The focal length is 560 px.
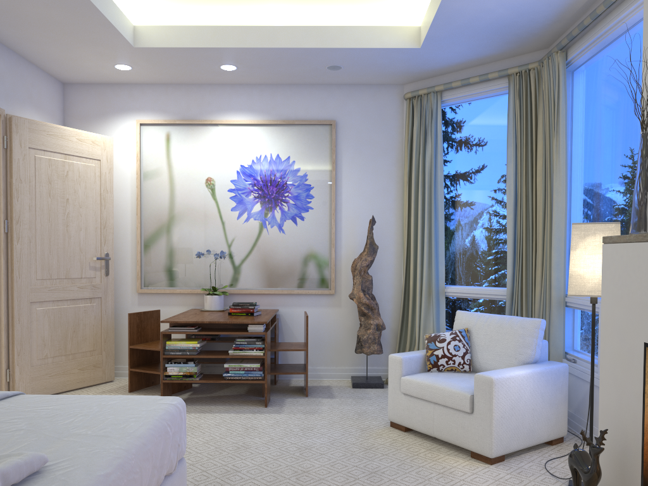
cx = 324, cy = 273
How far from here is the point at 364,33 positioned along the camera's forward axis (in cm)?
389

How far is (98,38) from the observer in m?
3.74

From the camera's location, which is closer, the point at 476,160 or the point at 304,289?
the point at 476,160

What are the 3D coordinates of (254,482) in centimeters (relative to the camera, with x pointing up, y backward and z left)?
(-97, -261, 32)

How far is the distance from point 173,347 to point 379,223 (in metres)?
1.98

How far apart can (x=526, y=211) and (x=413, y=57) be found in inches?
54.1

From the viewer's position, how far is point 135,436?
1.69m

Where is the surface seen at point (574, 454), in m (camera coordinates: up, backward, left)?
(-0.64, -1.96, -0.88)

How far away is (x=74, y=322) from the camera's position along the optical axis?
4332 mm

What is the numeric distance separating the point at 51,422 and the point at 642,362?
6.29ft

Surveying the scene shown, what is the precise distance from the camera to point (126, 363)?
481cm

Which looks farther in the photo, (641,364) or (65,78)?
(65,78)

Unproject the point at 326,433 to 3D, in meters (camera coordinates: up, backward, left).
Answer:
(-0.95, -3.34, -0.02)

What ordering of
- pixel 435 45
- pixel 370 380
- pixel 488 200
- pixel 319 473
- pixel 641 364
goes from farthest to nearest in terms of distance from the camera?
pixel 370 380
pixel 488 200
pixel 435 45
pixel 319 473
pixel 641 364

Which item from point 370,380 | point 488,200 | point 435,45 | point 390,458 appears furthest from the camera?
point 370,380

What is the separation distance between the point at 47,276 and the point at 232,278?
1411 mm

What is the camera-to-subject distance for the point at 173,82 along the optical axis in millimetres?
4692

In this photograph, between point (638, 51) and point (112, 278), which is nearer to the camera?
point (638, 51)

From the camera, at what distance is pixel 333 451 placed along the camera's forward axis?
3.03 m

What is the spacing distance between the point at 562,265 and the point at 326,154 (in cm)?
212

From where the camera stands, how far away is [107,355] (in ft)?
15.1

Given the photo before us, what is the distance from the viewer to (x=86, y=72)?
4.44 meters

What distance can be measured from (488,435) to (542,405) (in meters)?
0.42
